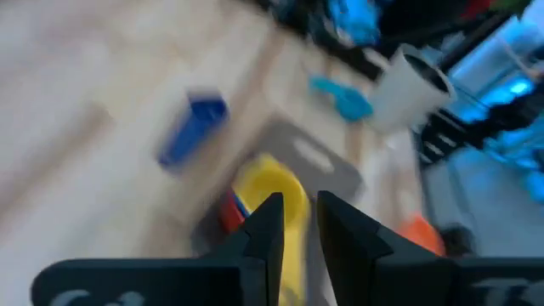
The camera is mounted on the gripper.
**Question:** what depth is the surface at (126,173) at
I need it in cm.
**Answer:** 29.1 centimetres

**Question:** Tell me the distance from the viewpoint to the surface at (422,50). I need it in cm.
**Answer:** 65.0 centimetres

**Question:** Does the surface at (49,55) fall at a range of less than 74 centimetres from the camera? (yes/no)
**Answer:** Yes

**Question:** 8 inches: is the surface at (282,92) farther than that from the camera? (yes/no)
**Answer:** Yes

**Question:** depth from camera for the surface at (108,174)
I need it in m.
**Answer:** 0.282 metres

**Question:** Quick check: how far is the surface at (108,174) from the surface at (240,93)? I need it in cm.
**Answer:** 24.0 centimetres

